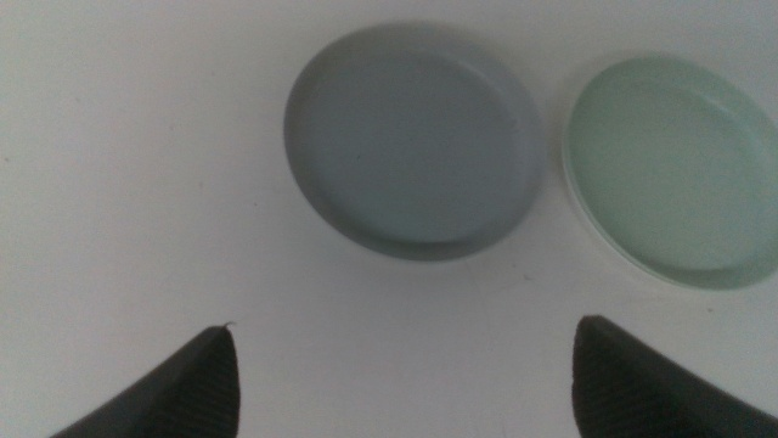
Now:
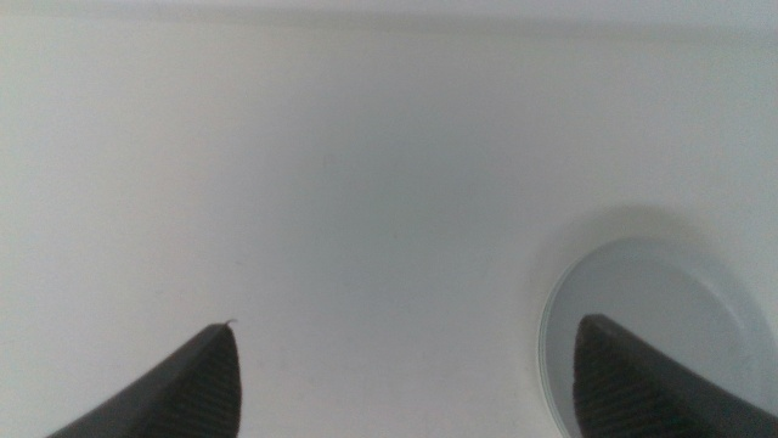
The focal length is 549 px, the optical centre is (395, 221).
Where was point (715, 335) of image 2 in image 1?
[748, 163]
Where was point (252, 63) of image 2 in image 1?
out of view
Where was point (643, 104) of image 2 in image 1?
out of view
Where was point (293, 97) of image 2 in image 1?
out of view
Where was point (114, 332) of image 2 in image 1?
[174, 98]
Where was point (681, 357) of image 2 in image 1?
[712, 177]
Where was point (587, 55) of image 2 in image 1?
out of view
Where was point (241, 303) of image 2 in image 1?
[289, 87]
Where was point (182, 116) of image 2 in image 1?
out of view
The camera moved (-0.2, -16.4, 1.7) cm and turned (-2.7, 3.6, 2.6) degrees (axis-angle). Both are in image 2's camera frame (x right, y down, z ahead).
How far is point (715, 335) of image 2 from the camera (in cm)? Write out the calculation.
Same point in image 1: (748, 163)
Lens distortion: small
Corrected for the turn = (748, 163) rotated by (2.7, -3.6, -2.6) degrees = (700, 125)
Shift in y = 125 - 335 = -210 px
Pixels from centre = 125 - 221 = -96 px
Depth = (focal length * move down - pixels from centre * move ahead) / shift = (549 * (-16.4) - (-96) * 1.7) / (-210) = (-9003.6 - (-163.2)) / (-210) = -8840.4 / (-210) = 42.1 cm
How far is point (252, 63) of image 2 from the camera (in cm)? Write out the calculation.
Same point in image 1: out of view, so can't triangulate
Depth ~ 42.2 cm
